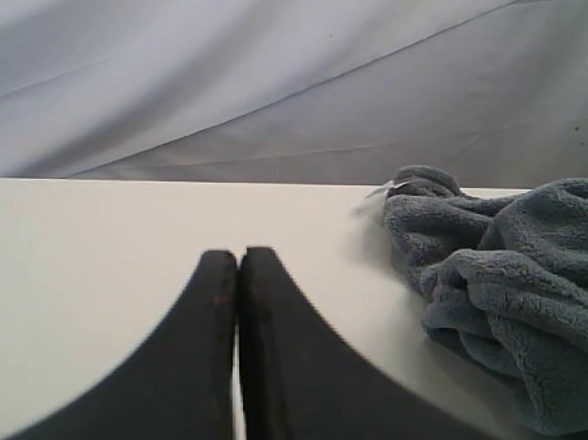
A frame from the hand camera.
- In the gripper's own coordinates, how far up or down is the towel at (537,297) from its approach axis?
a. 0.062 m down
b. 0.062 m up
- a. 0.062 m down
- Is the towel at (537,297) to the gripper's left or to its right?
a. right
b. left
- a. right
